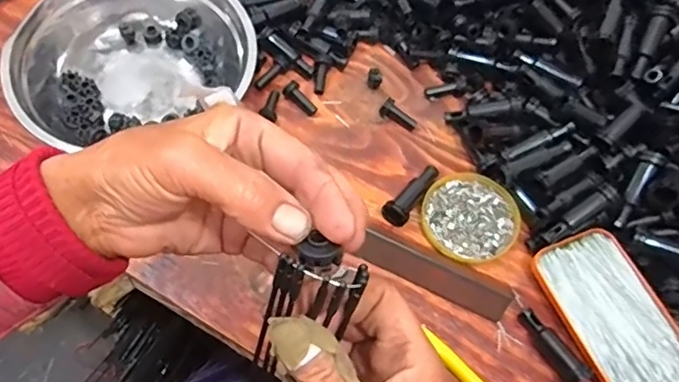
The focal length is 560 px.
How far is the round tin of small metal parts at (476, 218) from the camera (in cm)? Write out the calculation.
Opposite edges: (420, 219), (521, 219)
Physical size ≈ 9.1 cm
Size in the image = 521 − 420 = 101 px
Depth = focal length × physical size ÷ size in the image = 560 × 9.1 ÷ 101 = 50.5 cm
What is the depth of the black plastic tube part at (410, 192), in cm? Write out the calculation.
Opposite edges: (437, 169), (386, 221)
Physical size ≈ 6.5 cm
Size in the image = √((437 − 386)² + (221 − 169)²) = 73 px
Depth = focal length × physical size ÷ size in the image = 560 × 6.5 ÷ 73 = 49.9 cm
